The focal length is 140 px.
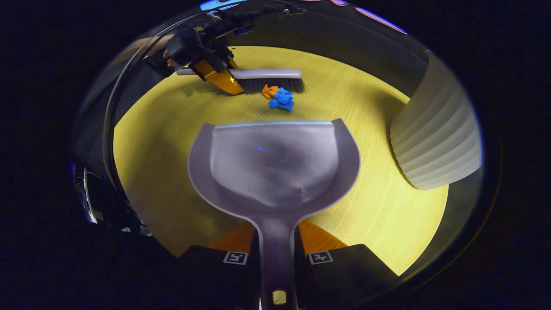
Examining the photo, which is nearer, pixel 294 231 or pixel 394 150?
pixel 294 231

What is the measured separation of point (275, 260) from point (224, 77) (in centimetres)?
31.5

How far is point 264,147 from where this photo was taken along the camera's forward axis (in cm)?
19.0

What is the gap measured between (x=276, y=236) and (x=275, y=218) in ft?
0.068

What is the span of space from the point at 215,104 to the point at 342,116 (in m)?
0.265

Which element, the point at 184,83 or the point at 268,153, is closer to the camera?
the point at 268,153

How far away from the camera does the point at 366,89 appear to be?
0.269 meters

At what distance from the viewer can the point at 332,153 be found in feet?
0.594

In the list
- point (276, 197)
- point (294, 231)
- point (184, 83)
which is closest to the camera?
point (294, 231)

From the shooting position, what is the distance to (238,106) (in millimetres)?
251

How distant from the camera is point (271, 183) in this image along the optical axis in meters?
0.172

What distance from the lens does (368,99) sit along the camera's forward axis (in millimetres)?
252

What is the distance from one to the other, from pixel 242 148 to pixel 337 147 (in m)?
0.136

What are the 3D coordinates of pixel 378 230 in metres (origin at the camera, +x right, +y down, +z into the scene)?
(0.160, 0.128, 0.141)

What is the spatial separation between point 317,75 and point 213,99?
27.4 cm

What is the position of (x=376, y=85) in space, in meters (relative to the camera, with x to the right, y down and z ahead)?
(0.313, -0.260, 0.284)

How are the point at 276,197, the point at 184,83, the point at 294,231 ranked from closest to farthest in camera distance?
the point at 294,231 → the point at 276,197 → the point at 184,83

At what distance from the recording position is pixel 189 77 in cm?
33.8

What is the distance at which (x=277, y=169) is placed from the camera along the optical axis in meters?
0.179

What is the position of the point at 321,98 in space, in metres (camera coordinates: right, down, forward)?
(0.094, -0.140, 0.251)

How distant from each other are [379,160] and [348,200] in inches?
3.95

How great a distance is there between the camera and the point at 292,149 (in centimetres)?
18.7

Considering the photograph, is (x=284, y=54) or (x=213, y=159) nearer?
(x=213, y=159)
